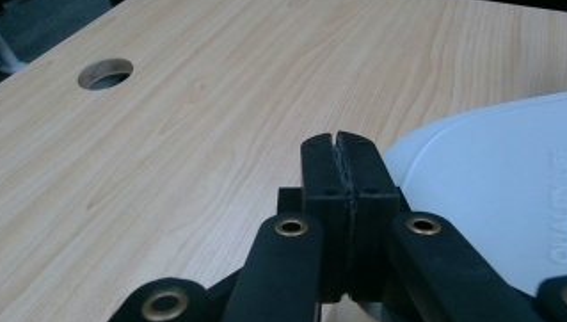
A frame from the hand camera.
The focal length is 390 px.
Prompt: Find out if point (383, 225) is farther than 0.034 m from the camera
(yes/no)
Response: yes

